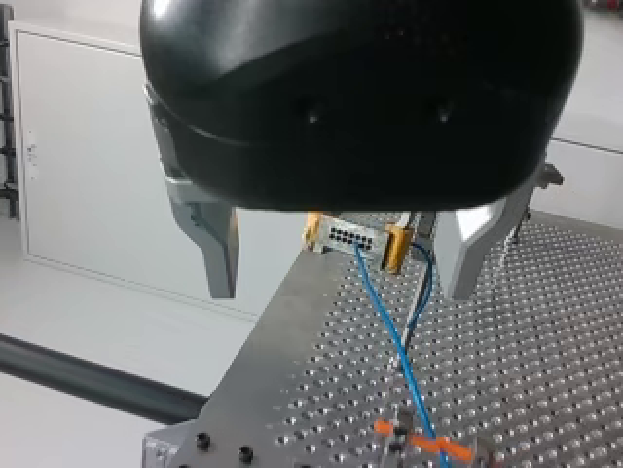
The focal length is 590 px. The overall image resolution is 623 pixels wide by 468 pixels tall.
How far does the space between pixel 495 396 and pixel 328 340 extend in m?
0.149

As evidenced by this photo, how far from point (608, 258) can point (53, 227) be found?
154.5 centimetres

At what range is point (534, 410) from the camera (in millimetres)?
492

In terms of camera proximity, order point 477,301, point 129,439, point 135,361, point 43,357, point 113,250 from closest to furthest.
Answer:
point 43,357
point 477,301
point 129,439
point 135,361
point 113,250

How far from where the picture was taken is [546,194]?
4.571 ft

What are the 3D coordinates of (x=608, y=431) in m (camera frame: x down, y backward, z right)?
(0.160, -0.484, 0.239)

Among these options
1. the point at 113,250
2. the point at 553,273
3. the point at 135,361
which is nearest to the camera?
the point at 553,273

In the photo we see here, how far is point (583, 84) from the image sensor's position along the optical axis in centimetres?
138.9

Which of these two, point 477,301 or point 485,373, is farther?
point 477,301

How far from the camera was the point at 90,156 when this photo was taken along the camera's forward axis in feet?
5.496

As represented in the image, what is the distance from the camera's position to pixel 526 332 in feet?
1.988

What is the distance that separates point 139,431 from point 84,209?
726 millimetres

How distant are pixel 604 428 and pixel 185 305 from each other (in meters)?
1.451

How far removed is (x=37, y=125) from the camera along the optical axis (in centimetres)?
167.3

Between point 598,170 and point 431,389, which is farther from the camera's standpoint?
point 598,170

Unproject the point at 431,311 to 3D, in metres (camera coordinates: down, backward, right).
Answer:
(0.080, -0.615, 0.124)

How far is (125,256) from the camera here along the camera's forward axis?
1.782m

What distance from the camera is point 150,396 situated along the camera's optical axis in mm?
472

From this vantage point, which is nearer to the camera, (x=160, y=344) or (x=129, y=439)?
(x=129, y=439)

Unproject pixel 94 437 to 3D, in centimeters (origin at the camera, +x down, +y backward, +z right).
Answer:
(45.2, -129.5, -48.2)

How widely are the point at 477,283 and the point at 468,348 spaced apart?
0.144 m

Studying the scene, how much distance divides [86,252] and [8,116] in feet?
1.831

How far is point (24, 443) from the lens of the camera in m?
1.250
